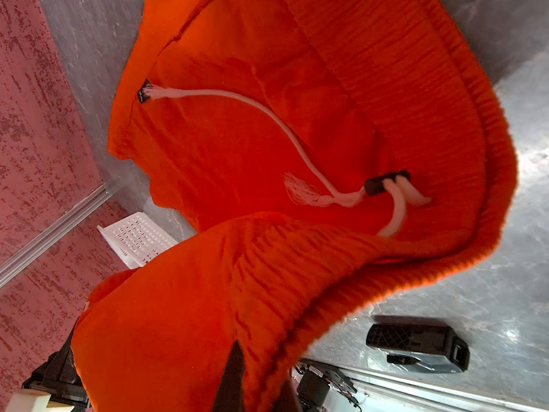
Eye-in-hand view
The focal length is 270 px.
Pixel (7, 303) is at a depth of 70.1 cm.
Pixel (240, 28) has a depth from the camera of 16.7 cm.
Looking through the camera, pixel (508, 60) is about 13.7 cm away.
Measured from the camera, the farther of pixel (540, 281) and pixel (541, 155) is pixel (540, 281).
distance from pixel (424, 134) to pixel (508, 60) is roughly 4.4 cm
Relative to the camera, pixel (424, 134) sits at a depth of 14.9 cm.
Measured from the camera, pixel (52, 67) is 44.3 cm away.
